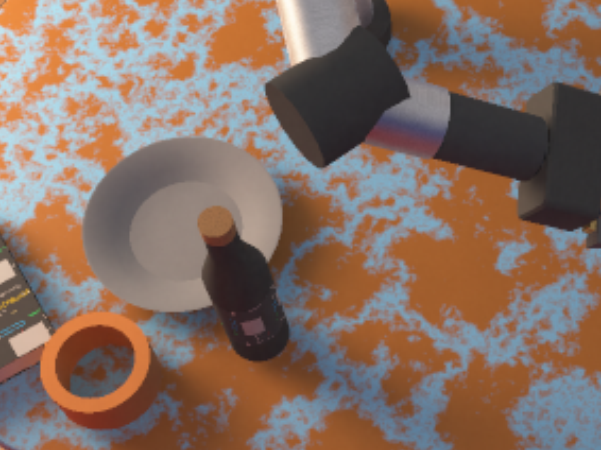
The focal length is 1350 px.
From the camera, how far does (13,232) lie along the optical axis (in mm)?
1450

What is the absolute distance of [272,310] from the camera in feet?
4.180

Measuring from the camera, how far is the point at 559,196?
2.997 feet

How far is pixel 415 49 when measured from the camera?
1.499 meters

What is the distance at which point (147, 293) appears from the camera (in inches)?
54.23

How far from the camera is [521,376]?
129.6cm

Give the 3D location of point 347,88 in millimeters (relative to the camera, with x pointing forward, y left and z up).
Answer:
(871, -30, 87)

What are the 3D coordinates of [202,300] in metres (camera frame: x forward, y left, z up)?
(1.361, 0.096, -0.075)

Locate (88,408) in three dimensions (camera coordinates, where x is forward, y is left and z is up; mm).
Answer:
(1289, 198, -173)

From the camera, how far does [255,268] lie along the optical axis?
1.214 m

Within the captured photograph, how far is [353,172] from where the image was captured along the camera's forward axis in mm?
1433

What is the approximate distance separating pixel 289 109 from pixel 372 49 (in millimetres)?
65

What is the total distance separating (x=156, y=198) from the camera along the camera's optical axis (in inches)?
56.83
